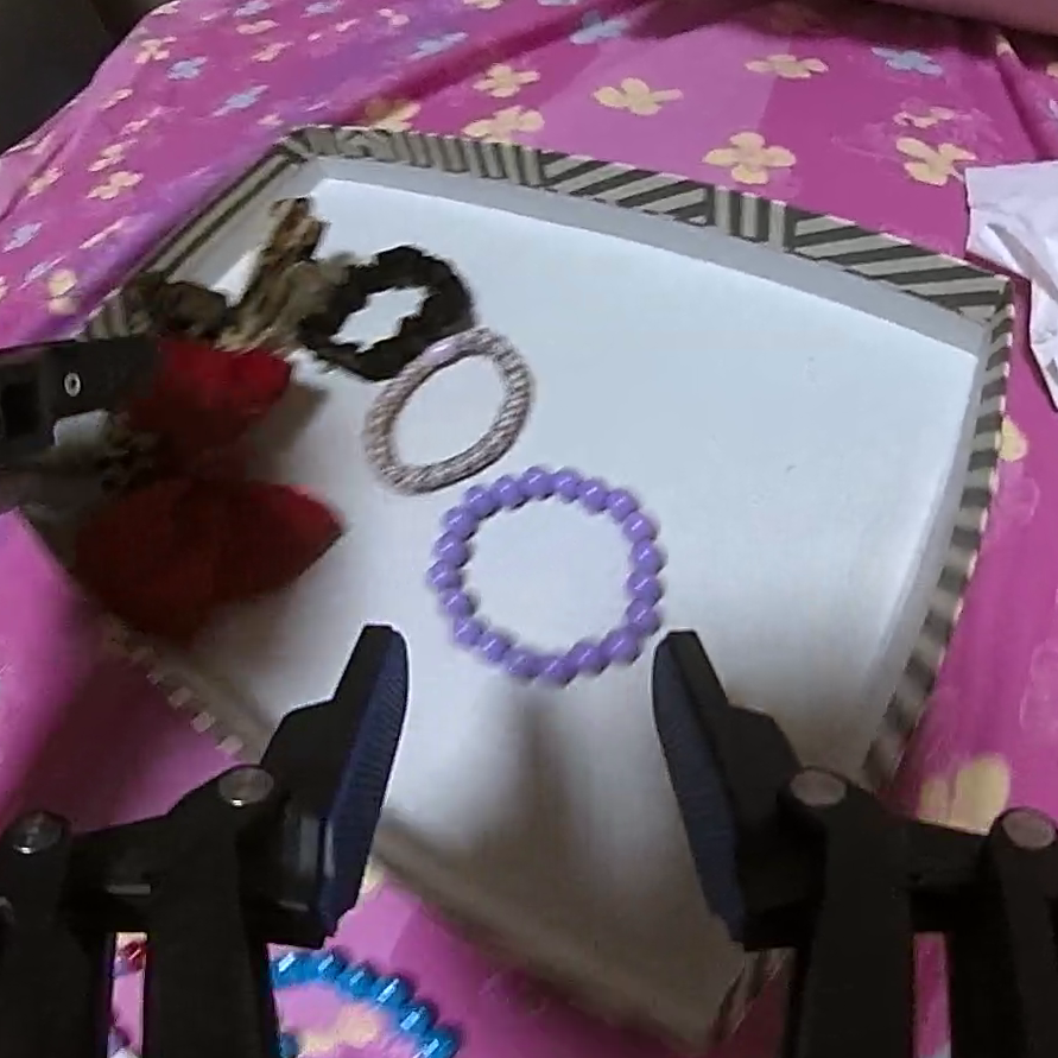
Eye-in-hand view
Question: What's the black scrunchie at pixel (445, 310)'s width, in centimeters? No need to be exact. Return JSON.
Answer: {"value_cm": 6}

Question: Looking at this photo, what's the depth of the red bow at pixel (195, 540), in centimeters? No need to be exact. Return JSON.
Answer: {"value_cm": 21}

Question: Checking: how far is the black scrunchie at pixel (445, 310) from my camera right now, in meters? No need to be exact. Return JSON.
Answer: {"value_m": 0.26}

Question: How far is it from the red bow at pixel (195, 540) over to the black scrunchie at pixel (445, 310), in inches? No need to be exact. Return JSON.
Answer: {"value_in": 5}

